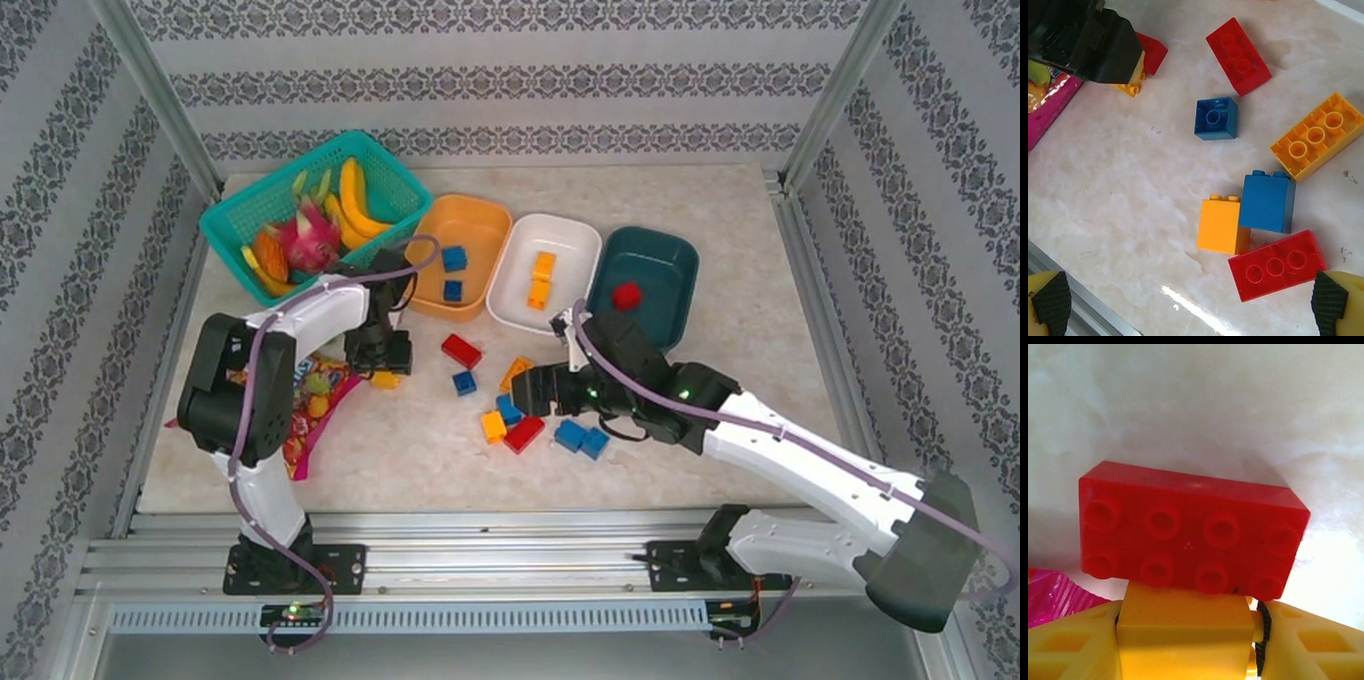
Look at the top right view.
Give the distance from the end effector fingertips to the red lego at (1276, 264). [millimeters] Distance is 152 millimeters.
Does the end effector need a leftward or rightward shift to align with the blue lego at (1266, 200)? The answer is right.
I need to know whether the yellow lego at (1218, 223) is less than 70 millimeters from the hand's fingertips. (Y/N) N.
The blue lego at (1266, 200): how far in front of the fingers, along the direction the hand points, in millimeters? The blue lego at (1266, 200): 129 millimeters.
